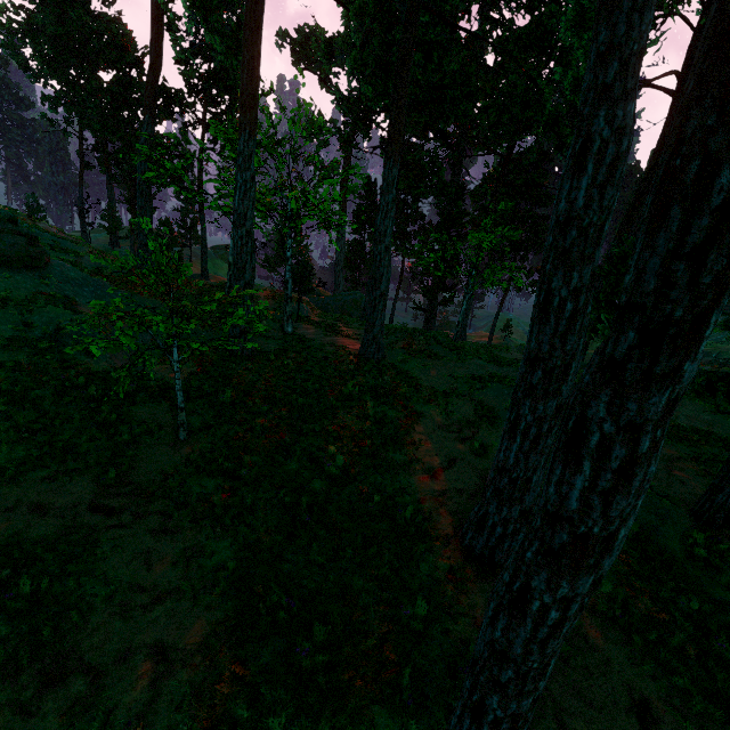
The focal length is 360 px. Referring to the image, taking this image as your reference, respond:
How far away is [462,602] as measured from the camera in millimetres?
6336

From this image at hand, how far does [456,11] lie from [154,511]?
54910 millimetres

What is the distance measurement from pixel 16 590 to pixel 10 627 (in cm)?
47

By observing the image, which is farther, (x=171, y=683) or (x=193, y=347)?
(x=193, y=347)

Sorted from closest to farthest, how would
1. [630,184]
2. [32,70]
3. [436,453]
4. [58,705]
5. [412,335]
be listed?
[58,705], [436,453], [412,335], [32,70], [630,184]

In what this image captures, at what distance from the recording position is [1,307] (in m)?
12.4

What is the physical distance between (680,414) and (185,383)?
2065 cm

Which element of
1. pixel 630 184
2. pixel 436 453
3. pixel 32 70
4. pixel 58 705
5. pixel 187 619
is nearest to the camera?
pixel 58 705

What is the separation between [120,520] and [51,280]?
12657mm

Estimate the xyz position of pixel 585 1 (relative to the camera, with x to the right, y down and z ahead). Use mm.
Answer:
(10185, -16765, 16844)

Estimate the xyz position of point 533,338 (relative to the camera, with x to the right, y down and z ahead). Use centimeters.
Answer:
(278, -44, 602)

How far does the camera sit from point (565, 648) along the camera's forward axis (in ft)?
18.4

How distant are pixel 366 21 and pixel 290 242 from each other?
1091 centimetres

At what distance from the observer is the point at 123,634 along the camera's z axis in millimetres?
5242

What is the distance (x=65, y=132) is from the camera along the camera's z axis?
47.5 m

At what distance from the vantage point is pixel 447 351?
19.9 m

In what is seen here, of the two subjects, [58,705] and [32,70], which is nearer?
[58,705]

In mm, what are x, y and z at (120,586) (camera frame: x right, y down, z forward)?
(-3943, 3576, 5883)

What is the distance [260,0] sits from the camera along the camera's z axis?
13289mm

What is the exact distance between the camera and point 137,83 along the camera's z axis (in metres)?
36.4

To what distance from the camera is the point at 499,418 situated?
13.4 meters

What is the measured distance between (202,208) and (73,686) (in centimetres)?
3594
